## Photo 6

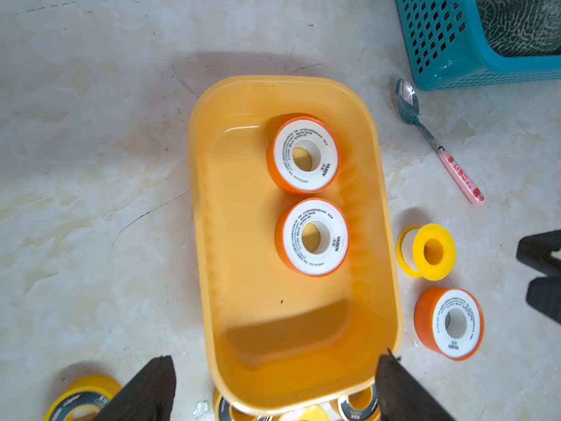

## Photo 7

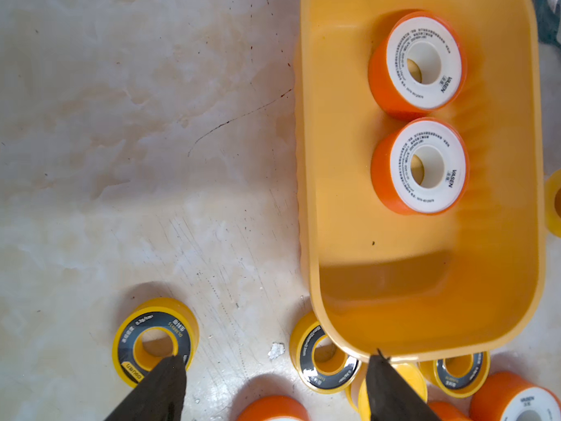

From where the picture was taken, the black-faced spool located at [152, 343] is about 0.20 m away.
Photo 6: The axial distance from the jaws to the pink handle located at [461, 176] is 0.25 m.
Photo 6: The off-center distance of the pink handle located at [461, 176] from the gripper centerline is 0.23 m to the right.
